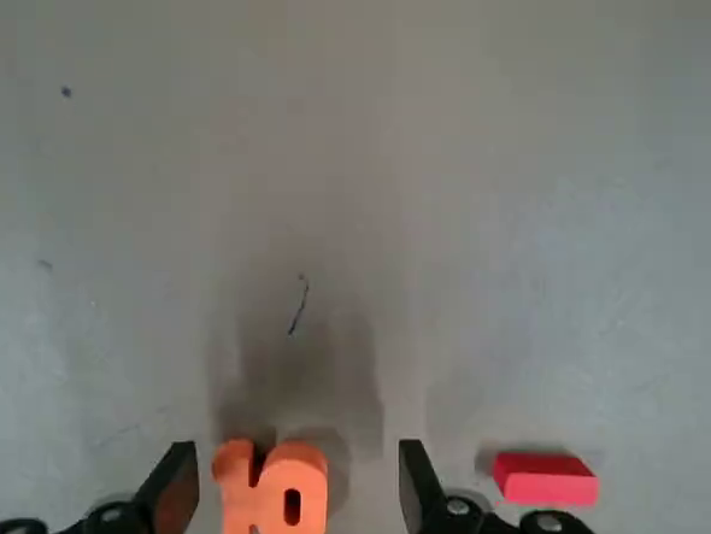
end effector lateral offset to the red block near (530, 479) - 78 millimeters right
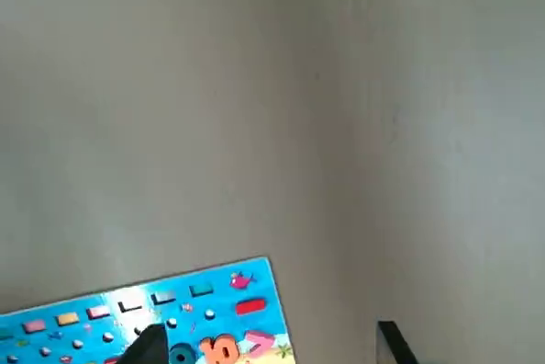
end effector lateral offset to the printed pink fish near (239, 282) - 54 millimeters left
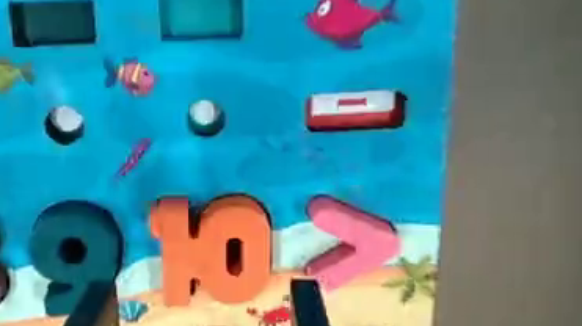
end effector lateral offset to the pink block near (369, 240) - 52 millimeters right
